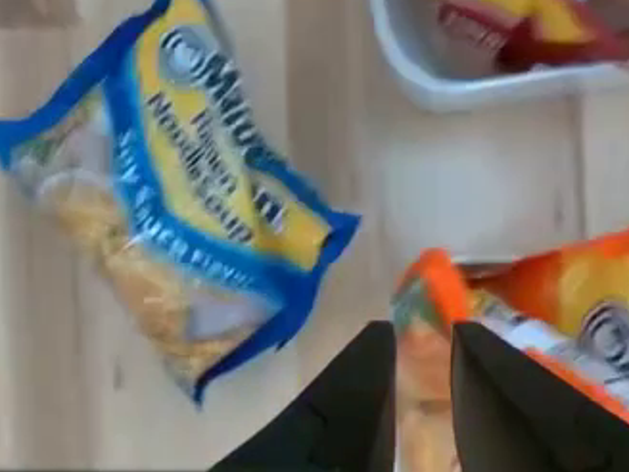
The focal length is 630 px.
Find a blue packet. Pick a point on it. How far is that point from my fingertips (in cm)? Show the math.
Where the fingertips would meet: at (423, 351), depth ≈ 10.9 cm
Blue packet: at (169, 164), depth ≈ 23.1 cm
Forward = object depth − fingertip depth = 23.1 − 10.9 = 12.2 cm
Right of the fingertips ≈ -8.2 cm
Down from the fingertips ≈ -4.8 cm
Distance = √(forward² + right² + down²) = √(12.2² + (-8.2)² + (-4.8)²) = 15.5 cm
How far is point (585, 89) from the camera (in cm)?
27.6
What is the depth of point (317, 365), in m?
0.279
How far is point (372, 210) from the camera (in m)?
0.278
